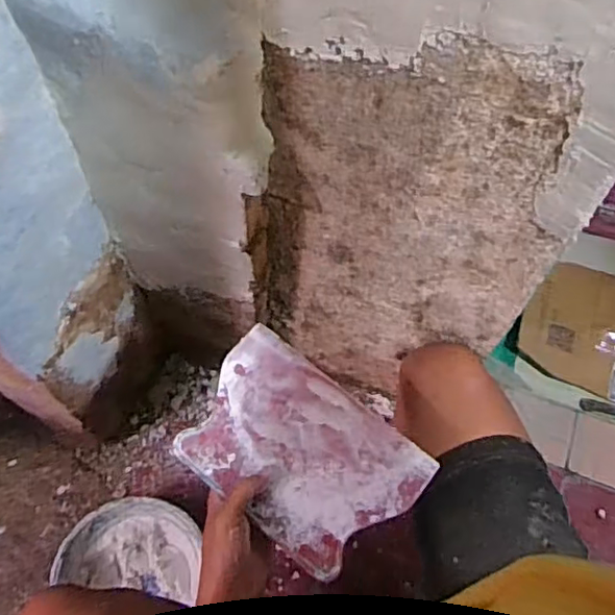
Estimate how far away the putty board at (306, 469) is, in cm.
56.9
